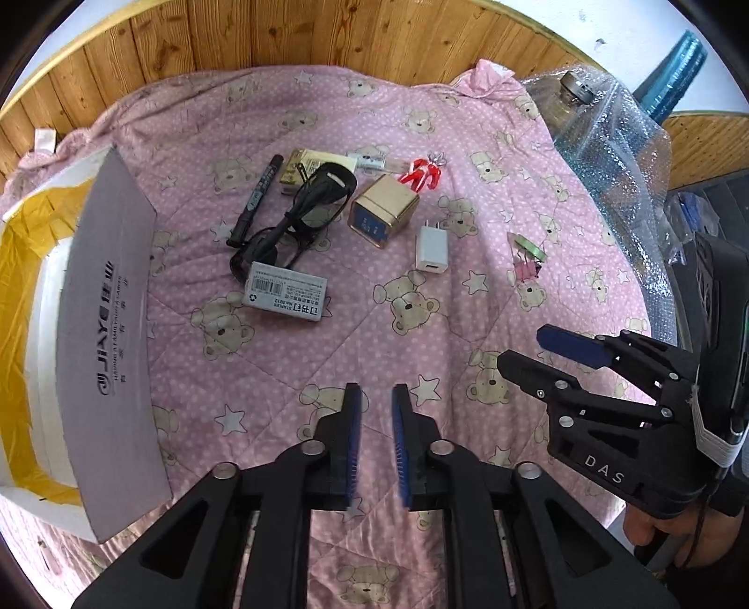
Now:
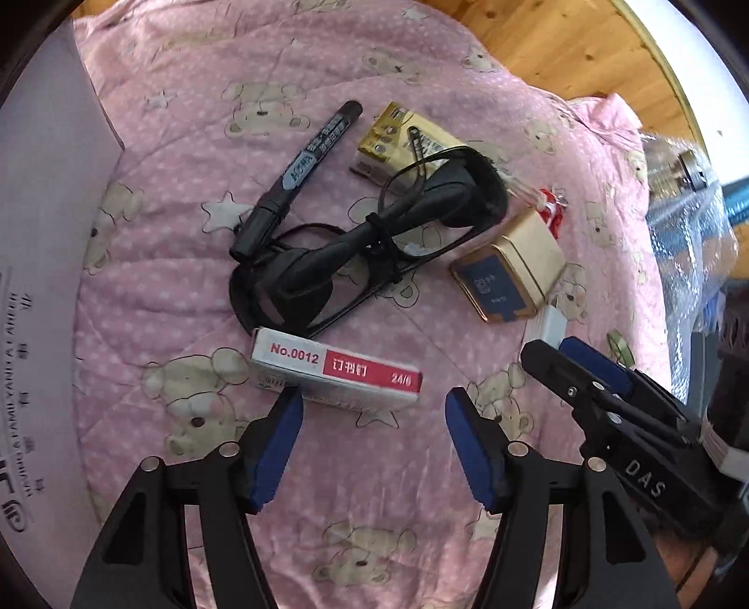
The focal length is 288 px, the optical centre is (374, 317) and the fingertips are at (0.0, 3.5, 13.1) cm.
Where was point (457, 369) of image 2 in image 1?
[364, 278]
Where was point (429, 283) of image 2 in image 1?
[337, 236]
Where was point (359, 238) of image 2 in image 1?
[284, 225]
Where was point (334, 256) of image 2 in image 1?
[274, 237]
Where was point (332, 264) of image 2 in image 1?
[273, 241]
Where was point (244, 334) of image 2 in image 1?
[241, 284]
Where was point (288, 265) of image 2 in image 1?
[254, 247]
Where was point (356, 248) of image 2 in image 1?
[283, 230]
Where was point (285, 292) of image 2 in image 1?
[255, 254]
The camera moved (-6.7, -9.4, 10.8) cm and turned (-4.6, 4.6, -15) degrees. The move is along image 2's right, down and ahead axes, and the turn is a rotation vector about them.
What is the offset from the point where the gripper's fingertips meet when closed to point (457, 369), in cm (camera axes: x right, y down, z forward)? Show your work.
In image 1: (364, 278)
Lens distortion: small
With the camera's turn undone = (364, 278) rotated by (4.6, -4.6, 15) degrees = (354, 250)
Parallax in y = 250 − 369 = -119 px
Pixels from centre = 250 − 317 = -67 px
Depth = (focal length × move down − pixels from centre × move ahead) / parallax = (288 × (-9.4) − (-67) × 10.8) / (-119) = (-2707.2 − (-723.6)) / (-119) = -1983.6 / (-119) = 16.7 cm
Right of the camera ≈ 5.0 cm
Down from the camera ≈ 3.2 cm
From the fingertips = (right, down, depth) − fingertips = (5.0, 3.2, 16.7) − (0.0, 3.5, 13.1) = (5.0, -0.3, 3.6) cm
Between the fingers? no
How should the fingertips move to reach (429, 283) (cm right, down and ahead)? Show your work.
In image 1: (337, 236)
Lens distortion: small
With the camera's turn undone = (337, 236) rotated by (4.6, -4.6, 15) degrees = (338, 199)
Parallax in x = 338 − 429 = -91 px
Pixels from centre = 338 − 374 = -36 px
Depth = (focal length × move right − pixels from centre × move ahead) / parallax = (288 × (-6.7) − (-36) × 10.8) / (-91) = (-1929.6 − (-388.8)) / (-91) = -1540.8 / (-91) = 16.9 cm
Right of the camera = (x − centre x) × depth / focal length = (429 − 374) × 16.9 / 288 = 3.2 cm
Down from the camera = (y − centre y) × depth / focal length = (283 − 317) × 16.9 / 288 = -2.0 cm
From the fingertips = (right, down, depth) − fingertips = (3.2, -2.0, 16.9) − (0.0, 3.5, 13.1) = (3.2, -5.5, 3.8) cm
Between the fingers? no
